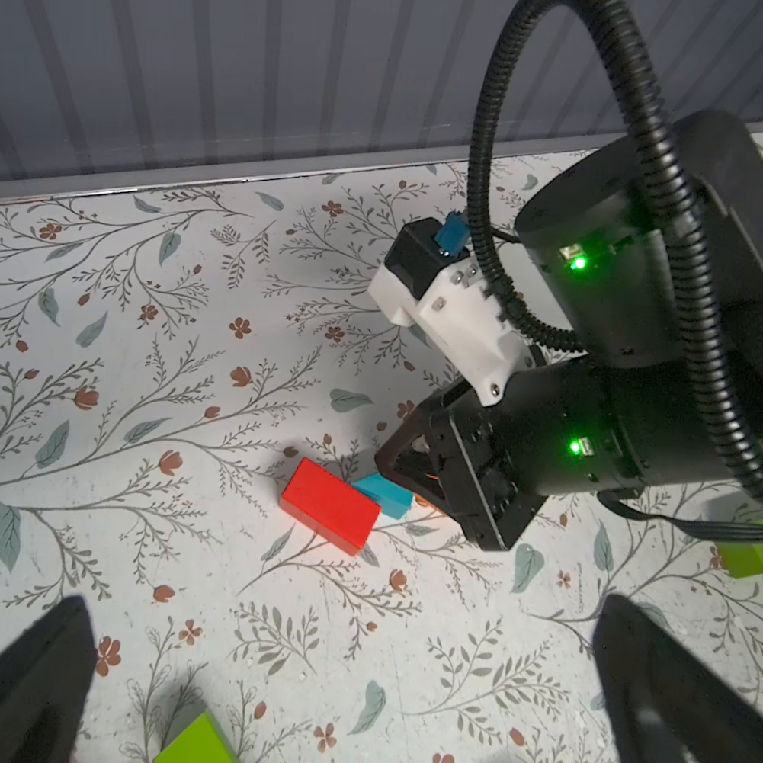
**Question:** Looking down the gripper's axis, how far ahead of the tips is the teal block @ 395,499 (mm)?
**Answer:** 183 millimeters along the approach axis.

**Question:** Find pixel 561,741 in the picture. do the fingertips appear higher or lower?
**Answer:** The fingertips are higher in the picture.

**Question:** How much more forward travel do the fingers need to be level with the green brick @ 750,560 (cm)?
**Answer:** Around 18.5 centimeters forward.

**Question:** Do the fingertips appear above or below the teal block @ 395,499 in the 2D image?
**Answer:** The fingertips appear below the teal block @ 395,499 in the 2D image.

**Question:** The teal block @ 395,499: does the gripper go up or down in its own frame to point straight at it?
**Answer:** You'd move down.

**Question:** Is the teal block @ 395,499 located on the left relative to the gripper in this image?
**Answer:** No.

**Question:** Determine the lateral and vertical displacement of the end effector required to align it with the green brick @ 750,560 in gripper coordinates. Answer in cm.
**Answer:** You'd move 28.2 centimeters right and 20.5 centimeters down.

